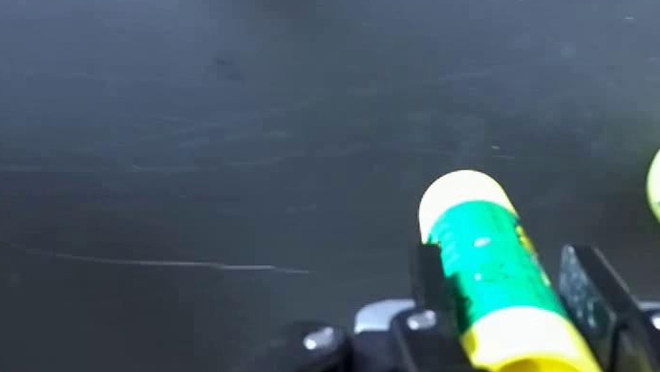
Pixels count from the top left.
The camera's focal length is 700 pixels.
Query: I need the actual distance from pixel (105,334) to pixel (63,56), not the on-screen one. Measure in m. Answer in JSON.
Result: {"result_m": 0.193}
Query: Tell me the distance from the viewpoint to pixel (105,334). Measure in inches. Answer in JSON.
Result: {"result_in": 19.7}
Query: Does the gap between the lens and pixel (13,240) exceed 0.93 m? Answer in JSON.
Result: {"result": false}
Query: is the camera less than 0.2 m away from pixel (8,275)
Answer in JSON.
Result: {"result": false}
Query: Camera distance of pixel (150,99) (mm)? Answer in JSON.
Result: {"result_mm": 437}
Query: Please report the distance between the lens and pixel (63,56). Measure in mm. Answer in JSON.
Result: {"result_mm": 432}
